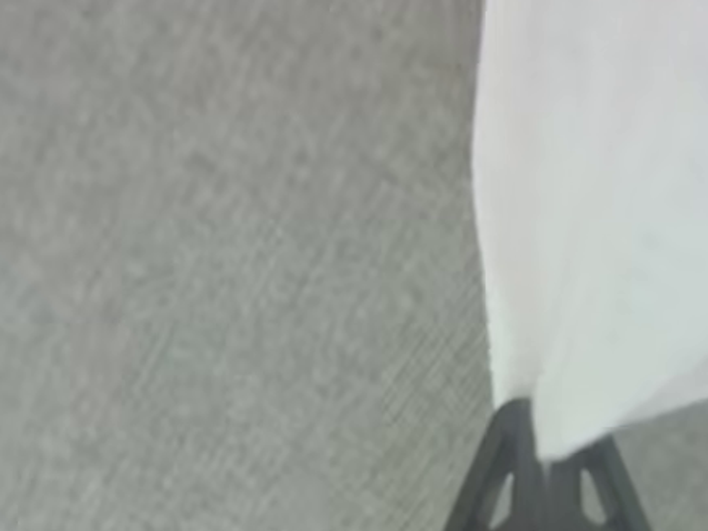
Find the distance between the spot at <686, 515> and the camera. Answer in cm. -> 12.9 centimetres
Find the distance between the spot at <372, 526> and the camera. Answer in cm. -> 15.2 centimetres
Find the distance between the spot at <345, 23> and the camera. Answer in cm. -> 13.9 centimetres
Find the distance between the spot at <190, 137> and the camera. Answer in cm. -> 15.4 centimetres
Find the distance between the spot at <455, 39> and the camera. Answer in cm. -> 13.2 centimetres
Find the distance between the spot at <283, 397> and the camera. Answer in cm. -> 15.5 centimetres
